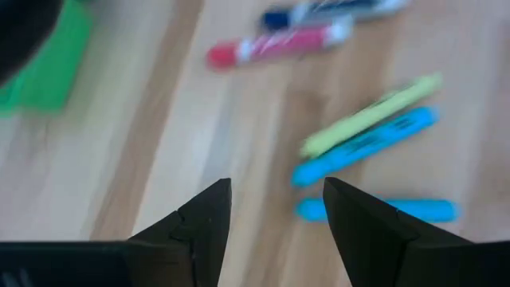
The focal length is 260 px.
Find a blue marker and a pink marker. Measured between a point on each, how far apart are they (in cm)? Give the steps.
Blue marker: at (362, 147), depth ~ 20.5 cm
Pink marker: at (234, 53), depth ~ 21.6 cm
Offset across the image ~ 12.9 cm
Depth offset = 21.6 - 20.5 = 1.1 cm
Straight-line distance = sqrt(offset across the image**2 + depth offset**2) = sqrt(12.9**2 + 1.1**2) = 12.9 cm
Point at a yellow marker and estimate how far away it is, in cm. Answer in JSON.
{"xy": [424, 86], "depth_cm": 20.8}
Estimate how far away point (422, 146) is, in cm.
22.0
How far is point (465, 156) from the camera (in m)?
0.218
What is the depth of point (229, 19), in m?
0.236
